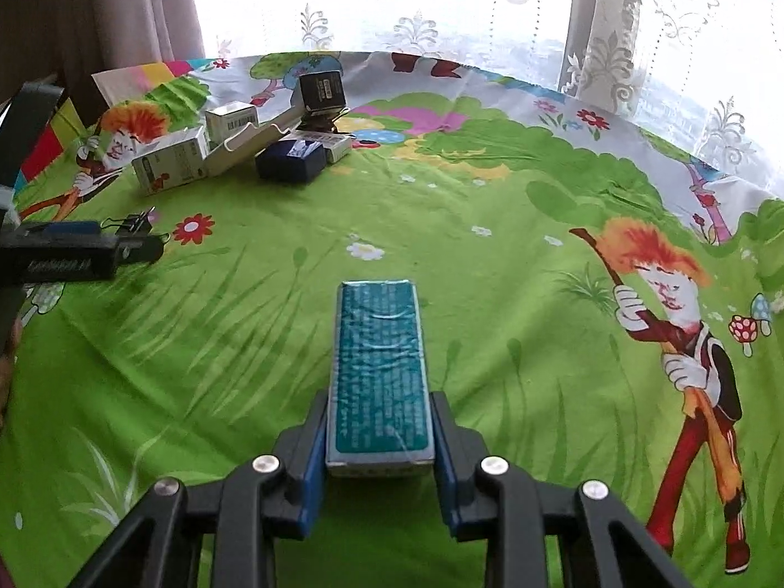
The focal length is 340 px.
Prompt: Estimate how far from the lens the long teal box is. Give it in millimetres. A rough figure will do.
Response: About 108 millimetres

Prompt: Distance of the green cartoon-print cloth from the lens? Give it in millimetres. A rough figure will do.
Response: About 216 millimetres

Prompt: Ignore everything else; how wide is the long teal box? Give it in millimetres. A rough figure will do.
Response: About 30 millimetres

